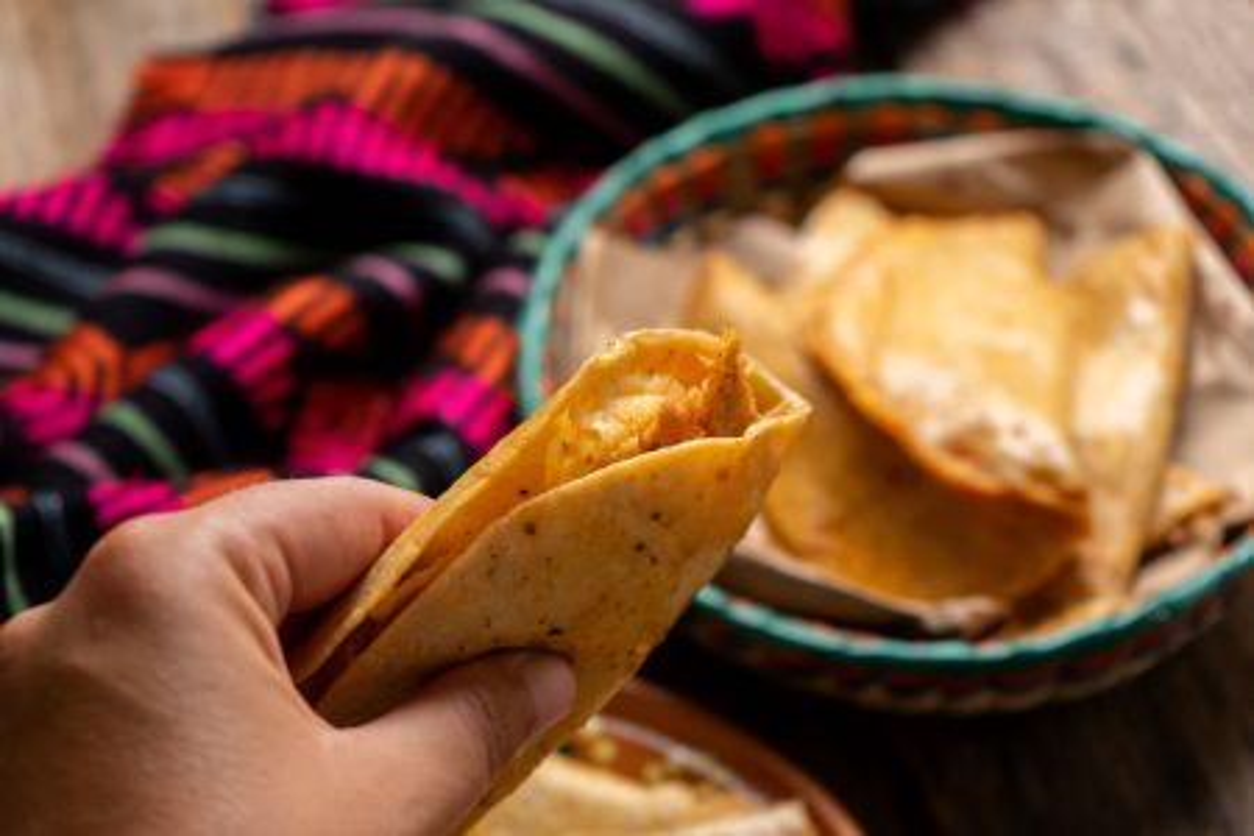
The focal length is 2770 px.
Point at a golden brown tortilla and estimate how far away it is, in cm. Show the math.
Position in the image: (567, 533)
Edges: (327, 717), (773, 383)
Apparent span = sqrt((773 - 327)^2 + (717 - 383)^2) = 557 px
Actual span: about 10.5 cm
Depth = focal length * actual span / apparent span = 2770 * 10.5 / 557 = 52.2 cm
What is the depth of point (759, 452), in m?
0.51
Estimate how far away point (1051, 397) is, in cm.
72.7
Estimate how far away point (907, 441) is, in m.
0.71
